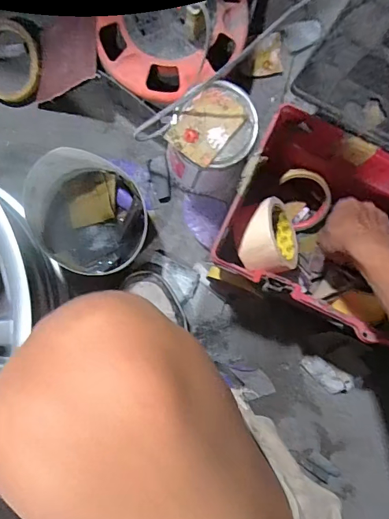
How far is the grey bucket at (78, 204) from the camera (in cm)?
55.6
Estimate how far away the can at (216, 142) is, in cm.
53.2
